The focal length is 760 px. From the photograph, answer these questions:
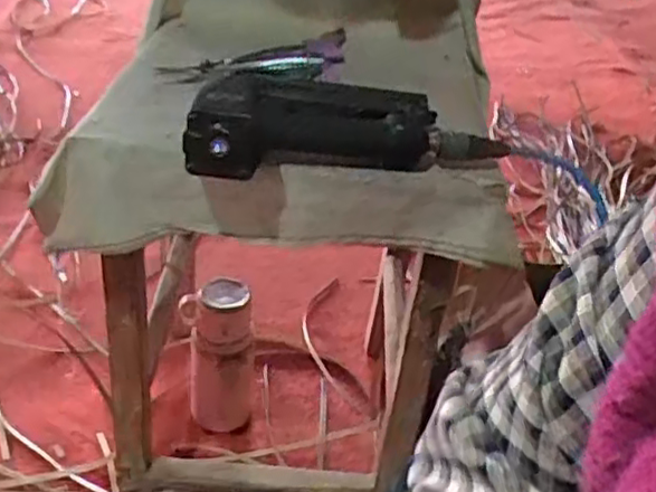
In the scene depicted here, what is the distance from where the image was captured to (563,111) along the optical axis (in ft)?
6.659

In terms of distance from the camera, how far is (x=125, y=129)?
2.171 ft

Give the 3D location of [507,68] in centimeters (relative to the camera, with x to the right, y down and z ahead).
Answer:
(47.5, -46.8, 199.5)

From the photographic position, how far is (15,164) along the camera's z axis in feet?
5.137

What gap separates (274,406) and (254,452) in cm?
8.7

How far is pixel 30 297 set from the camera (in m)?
1.141

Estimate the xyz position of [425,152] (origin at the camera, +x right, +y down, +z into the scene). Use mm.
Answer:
(84, -81, 654)

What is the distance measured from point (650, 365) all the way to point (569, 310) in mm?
62

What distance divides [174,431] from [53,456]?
0.165m

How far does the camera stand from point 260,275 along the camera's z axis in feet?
4.073

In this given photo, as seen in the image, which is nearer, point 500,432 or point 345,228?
point 500,432

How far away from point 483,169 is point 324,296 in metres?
0.646

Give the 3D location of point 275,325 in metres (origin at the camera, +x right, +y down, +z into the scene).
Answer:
(-0.082, 0.125, 1.180)

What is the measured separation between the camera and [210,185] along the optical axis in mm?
623

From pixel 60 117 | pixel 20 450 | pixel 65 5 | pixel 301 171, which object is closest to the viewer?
pixel 301 171

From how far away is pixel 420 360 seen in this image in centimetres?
76.8

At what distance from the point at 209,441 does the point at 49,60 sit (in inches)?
70.38

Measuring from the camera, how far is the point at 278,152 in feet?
2.060

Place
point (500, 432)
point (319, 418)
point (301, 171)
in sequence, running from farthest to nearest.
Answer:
1. point (319, 418)
2. point (301, 171)
3. point (500, 432)

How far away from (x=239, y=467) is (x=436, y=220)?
42.1cm

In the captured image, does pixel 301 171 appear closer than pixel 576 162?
Yes

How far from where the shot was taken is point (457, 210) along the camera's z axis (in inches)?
25.80

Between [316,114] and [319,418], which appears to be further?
[319,418]
